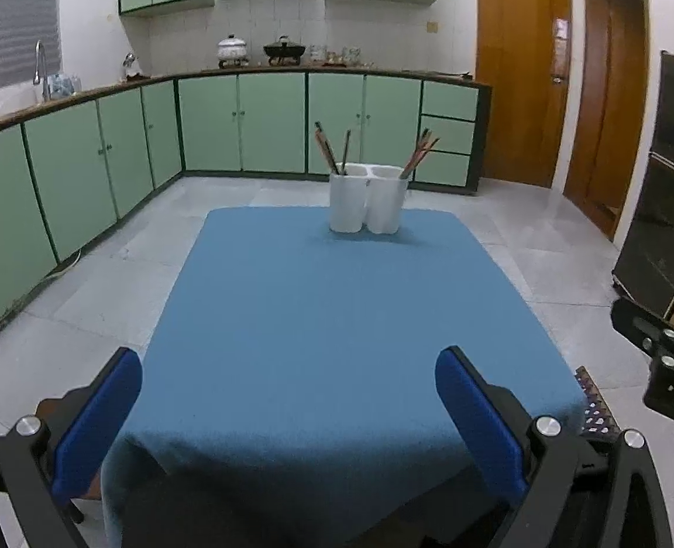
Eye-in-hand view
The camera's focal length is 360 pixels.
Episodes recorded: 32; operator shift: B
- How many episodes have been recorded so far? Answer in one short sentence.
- 32 episodes have been recorded so far.
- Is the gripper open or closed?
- Wide open
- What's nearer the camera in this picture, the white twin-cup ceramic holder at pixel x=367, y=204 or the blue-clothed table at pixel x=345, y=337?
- the blue-clothed table
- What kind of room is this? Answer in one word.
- Kitchen
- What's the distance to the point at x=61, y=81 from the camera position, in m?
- about 1.50 m
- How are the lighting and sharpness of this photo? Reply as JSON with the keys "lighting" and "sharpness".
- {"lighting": "bright and fairly even", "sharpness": "slightly soft"}
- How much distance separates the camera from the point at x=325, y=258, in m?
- about 0.64 m
